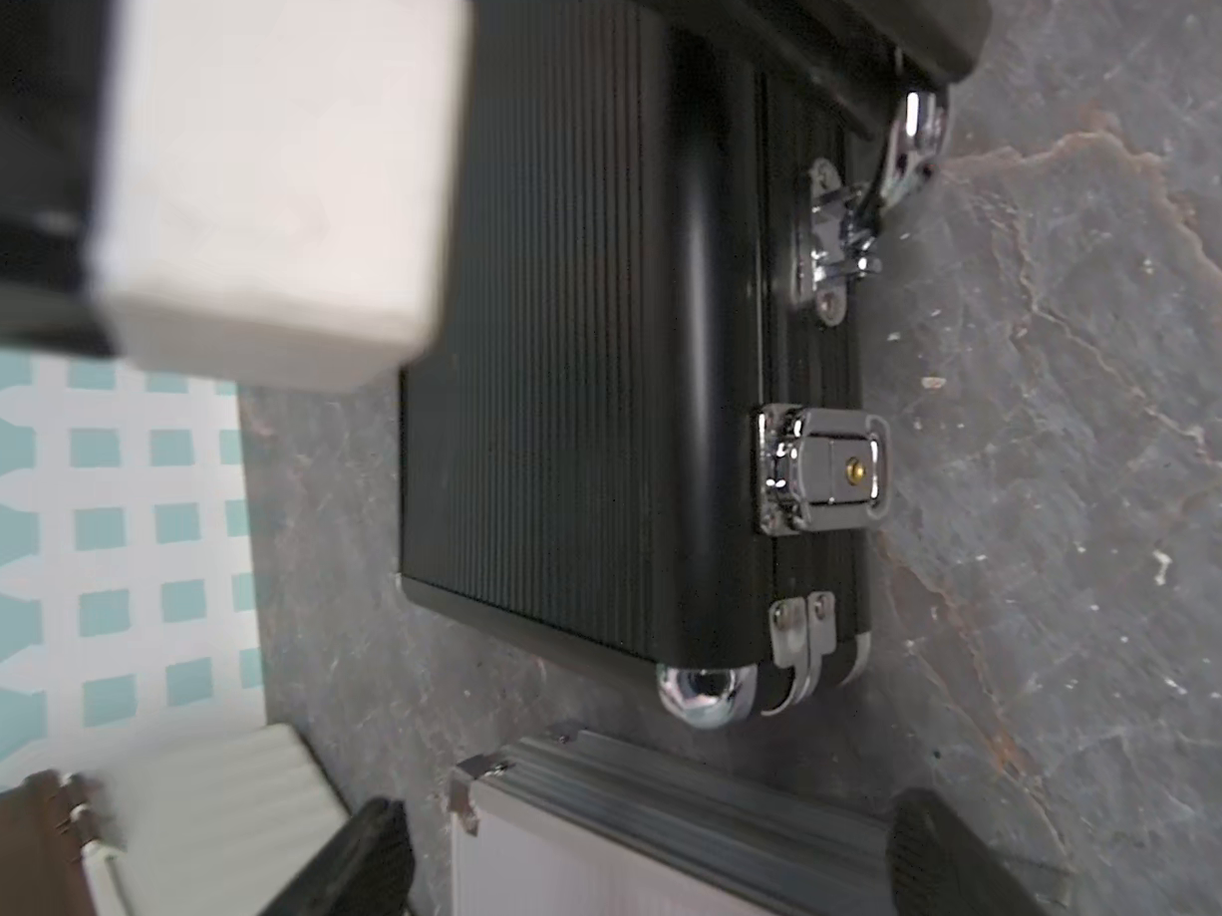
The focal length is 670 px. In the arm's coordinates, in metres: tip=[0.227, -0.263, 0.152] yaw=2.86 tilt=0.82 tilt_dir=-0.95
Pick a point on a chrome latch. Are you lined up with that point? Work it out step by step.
Chrome latch: pixel (820, 451)
Spot straight below the gripper: (954, 629)
Error right in the image ≈ -0.006 m
Error up in the image ≈ 0.051 m
Image right, in the arm's axes = (cos(yaw), sin(yaw)) = (cos(2.86), sin(2.86)) = (-0.961, 0.278)
Image up, in the arm's axes = (-sin(yaw), cos(yaw)) = (-0.278, -0.961)
Move = error right × image right + error up × image up = -0.006 × (-0.961, 0.278) + 0.051 × (-0.278, -0.961) = (-0.008, -0.051) m
Goal = tip + move = (0.227, -0.263) + (-0.008, -0.051) = (0.219, -0.314) m
Distance to move = √((-0.008)² + (-0.051)²) = 0.052 m
Lined up (within 0.02 m)? 0.052 ≥ 0.02, so no
